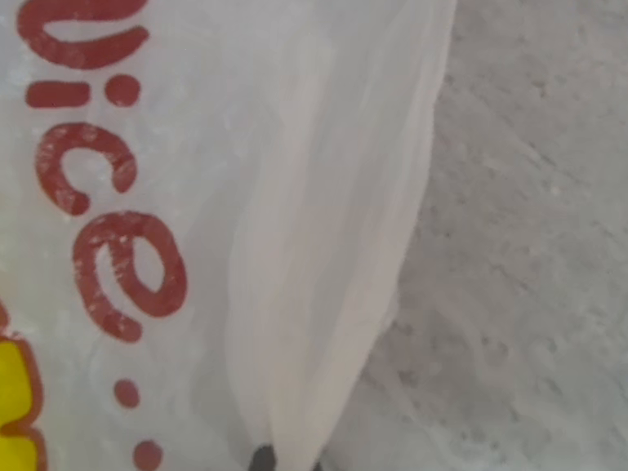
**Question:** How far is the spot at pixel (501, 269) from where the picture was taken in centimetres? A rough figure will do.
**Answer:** about 11 cm

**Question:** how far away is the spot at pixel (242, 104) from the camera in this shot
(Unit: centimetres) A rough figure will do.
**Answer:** about 10 cm

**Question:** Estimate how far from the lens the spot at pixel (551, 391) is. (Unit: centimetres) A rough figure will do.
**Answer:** about 11 cm

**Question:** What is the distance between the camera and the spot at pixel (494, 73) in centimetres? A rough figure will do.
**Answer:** about 10 cm

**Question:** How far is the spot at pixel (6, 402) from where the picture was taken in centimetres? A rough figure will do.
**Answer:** about 10 cm

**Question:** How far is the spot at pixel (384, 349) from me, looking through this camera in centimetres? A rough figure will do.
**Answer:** about 11 cm

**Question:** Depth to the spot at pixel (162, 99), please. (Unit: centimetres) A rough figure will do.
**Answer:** about 10 cm

